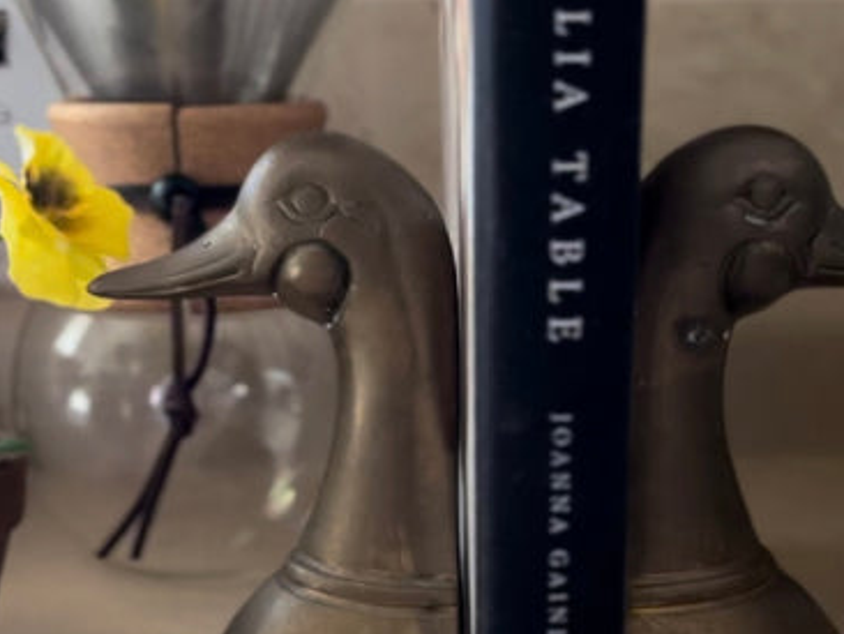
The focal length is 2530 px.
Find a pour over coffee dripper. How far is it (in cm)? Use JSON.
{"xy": [185, 139], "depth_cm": 71.4}
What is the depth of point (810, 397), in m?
0.867
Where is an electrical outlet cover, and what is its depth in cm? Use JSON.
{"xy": [24, 56], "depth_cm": 84.3}
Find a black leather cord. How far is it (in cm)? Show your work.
Location: (183, 381)
Opposite edges: (137, 556), (197, 183)
Size in pixels = √((197 − 137)² + (556 − 183)²) = 378 px
Real size ≈ 10.7 cm
Distance from the camera = focal length × real size ÷ size in pixels = 2530 × 10.7 ÷ 378 = 71.6 cm
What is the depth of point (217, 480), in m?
0.789
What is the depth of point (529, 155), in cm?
56.2
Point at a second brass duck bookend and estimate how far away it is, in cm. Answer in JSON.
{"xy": [383, 466], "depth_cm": 62.3}
